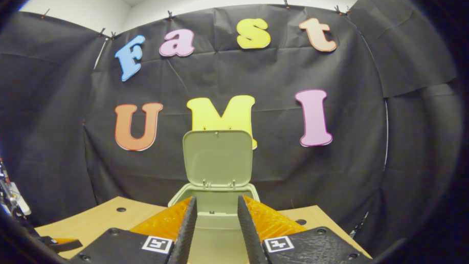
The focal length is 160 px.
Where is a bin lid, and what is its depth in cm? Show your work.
Position in the image: (218, 152)
Opposite edges: (184, 158), (251, 158)
Size in pixels = 251 - 184 = 67 px
Actual size ≈ 19.7 cm
Distance from the camera = focal length × actual size / size in pixels = 160 × 19.7 / 67 = 47.0 cm
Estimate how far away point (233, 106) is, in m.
0.810
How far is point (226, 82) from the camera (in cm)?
83.1
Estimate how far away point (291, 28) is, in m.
0.729
